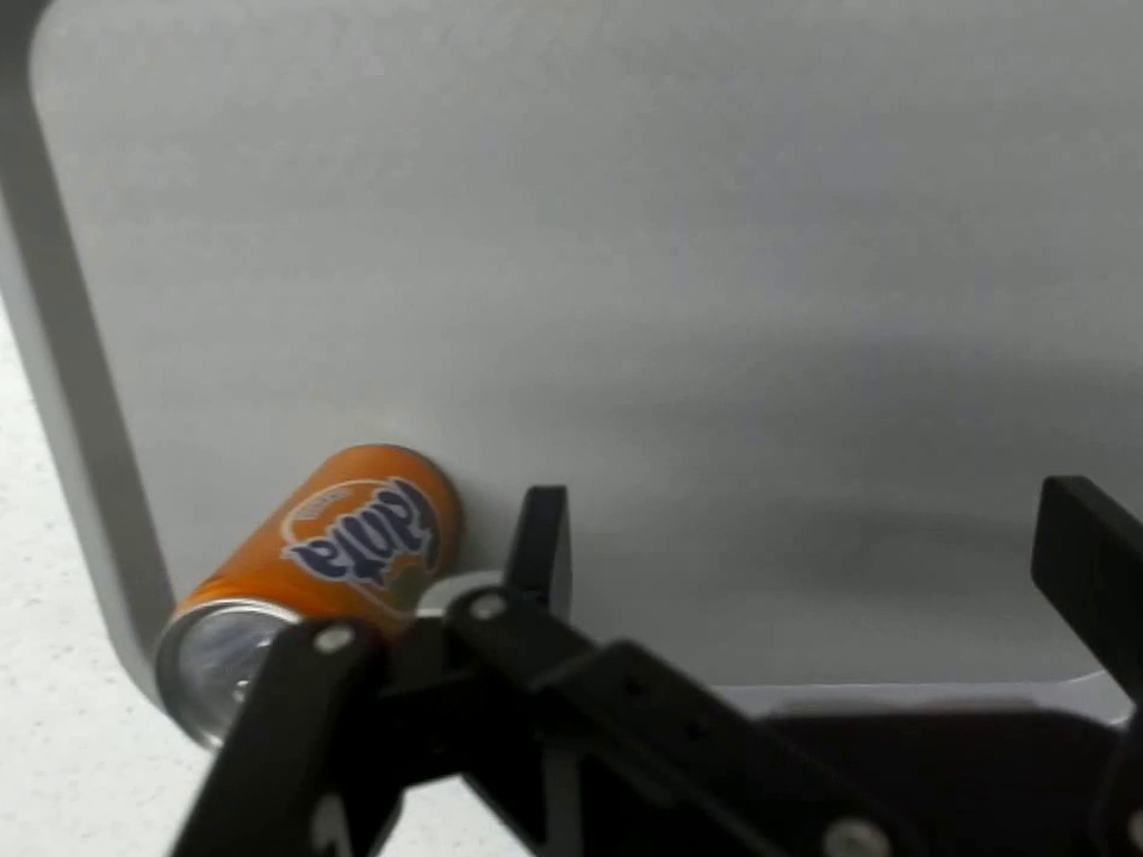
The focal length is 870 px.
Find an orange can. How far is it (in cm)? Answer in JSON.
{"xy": [348, 551], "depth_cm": 24.9}
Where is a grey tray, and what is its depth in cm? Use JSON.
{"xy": [788, 268], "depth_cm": 28.6}
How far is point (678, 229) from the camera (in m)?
0.284
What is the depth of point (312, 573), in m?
0.235
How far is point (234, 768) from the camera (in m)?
0.085
